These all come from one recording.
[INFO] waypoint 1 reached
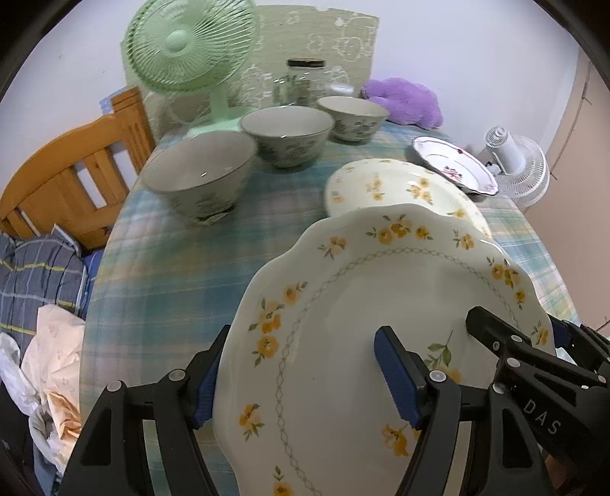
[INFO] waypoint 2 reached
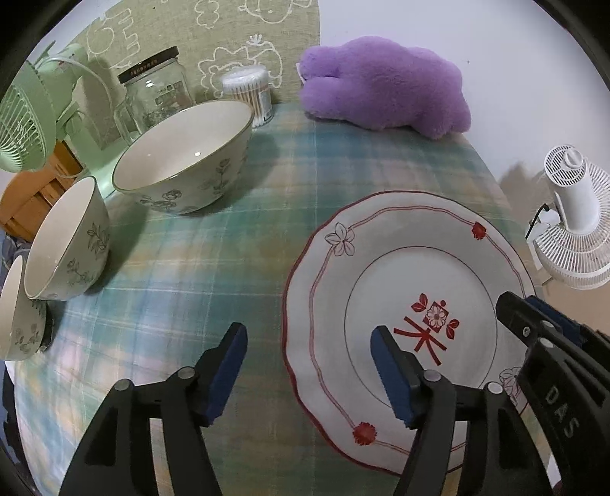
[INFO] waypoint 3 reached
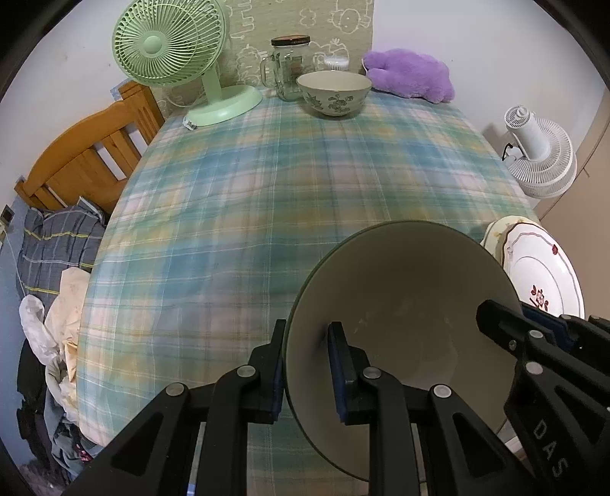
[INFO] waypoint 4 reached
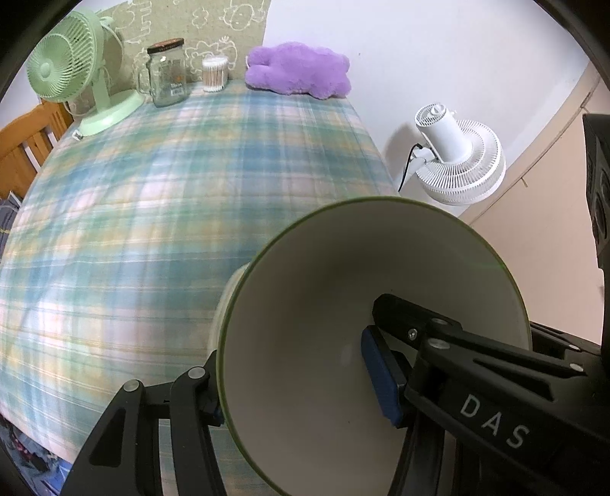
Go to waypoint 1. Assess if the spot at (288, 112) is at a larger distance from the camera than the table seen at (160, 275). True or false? true
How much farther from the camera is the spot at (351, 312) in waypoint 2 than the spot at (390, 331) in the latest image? 3.2 centimetres
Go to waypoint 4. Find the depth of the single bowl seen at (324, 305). 11.2 centimetres
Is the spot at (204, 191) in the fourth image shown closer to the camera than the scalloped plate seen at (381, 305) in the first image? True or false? false
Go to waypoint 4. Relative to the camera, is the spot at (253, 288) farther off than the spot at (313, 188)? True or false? false
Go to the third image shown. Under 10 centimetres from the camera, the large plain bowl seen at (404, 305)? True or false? false
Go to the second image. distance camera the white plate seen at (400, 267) 14.9 centimetres
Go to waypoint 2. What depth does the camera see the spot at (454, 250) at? 14.7 centimetres
